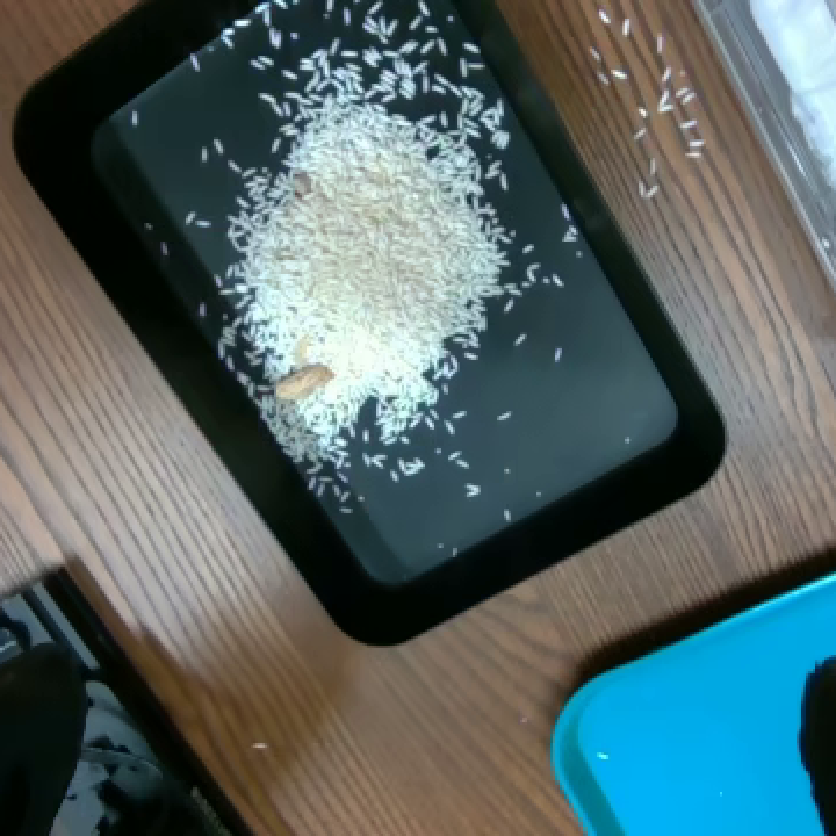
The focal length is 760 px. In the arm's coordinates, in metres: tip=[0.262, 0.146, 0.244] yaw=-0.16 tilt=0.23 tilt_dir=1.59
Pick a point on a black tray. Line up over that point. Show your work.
Black tray: pixel (616, 398)
Going straight down, the gripper lands at: (470, 367)
Gap right in the picture ≈ 0.066 m
Gap up in the picture ≈ -0.014 m
Picture right, in the arm's axes = (cos(yaw), sin(yaw)) = (cos(-0.16), sin(-0.16)) = (0.987, -0.159)
Picture up, in the arm's axes = (-sin(yaw), cos(yaw)) = (0.159, 0.987)
Move = gap right × picture right + gap up × picture up = 0.066 × (0.987, -0.159) + (-0.014) × (0.159, 0.987) = (0.063, -0.024) m
Goal = tip + move = (0.262, 0.146) + (0.063, -0.024) = (0.325, 0.122) m
Distance to move = √(0.063² + (-0.024)²) = 0.067 m
Lined up before moving (within 0.02 m)? 0.067 ≥ 0.02, so no
